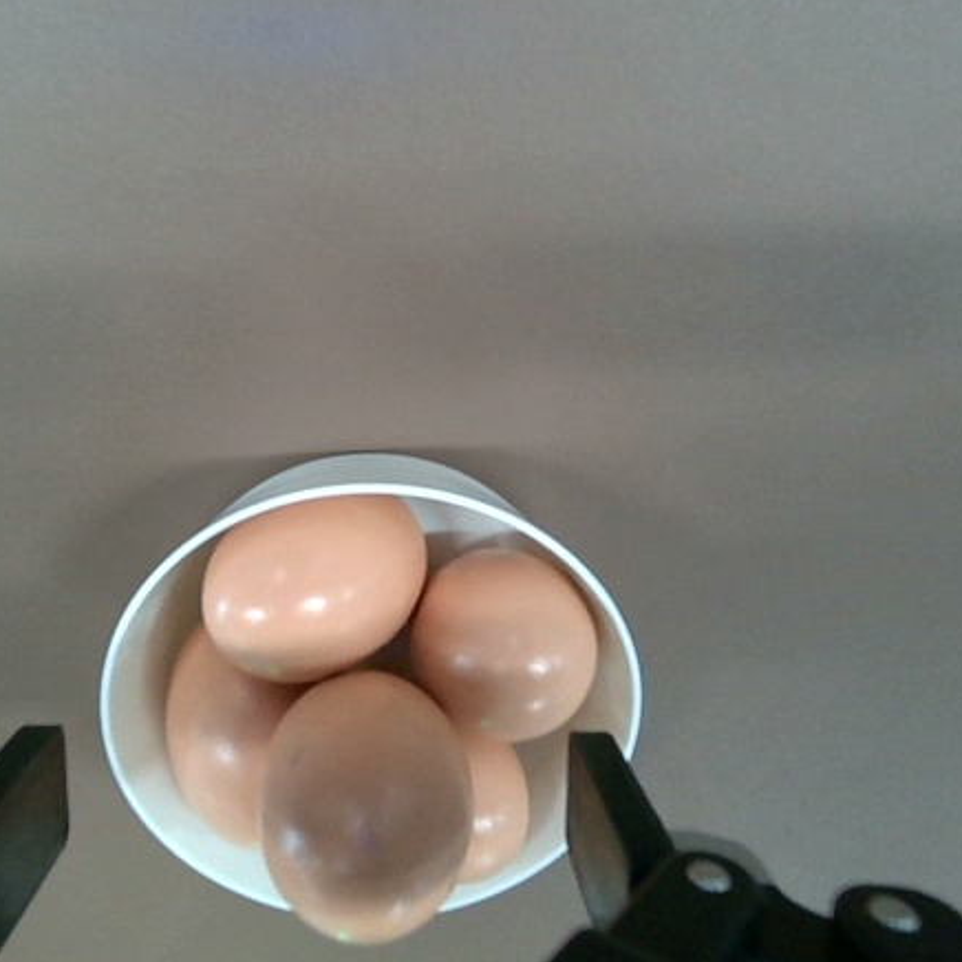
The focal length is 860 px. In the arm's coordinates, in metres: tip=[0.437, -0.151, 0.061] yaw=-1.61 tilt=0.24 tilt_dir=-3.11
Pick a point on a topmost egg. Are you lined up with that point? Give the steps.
Topmost egg: at (365, 804)
Spot straight below the gripper: (324, 748)
Gap right in the image: about 0.007 m
Gap up in the image: about -0.006 m
Image right, in the arm's axes = (cos(yaw), sin(yaw)) = (cos(-1.61), sin(-1.61)) = (-0.039, -0.999)
Image up, in the arm's axes = (-sin(yaw), cos(yaw)) = (0.999, -0.039)
Move = gap right * image right + gap up * image up = 0.007 * (-0.039, -0.999) + (-0.006) * (0.999, -0.039) = (-0.006, -0.007) m
New position = tip + move = (0.437, -0.151) + (-0.006, -0.007) = (0.431, -0.158) m
Distance to move = sqrt((-0.006)^2 + (-0.007)^2) = 0.009 m
Lined up (within 0.02 m)? 0.009 < 0.02, so yes
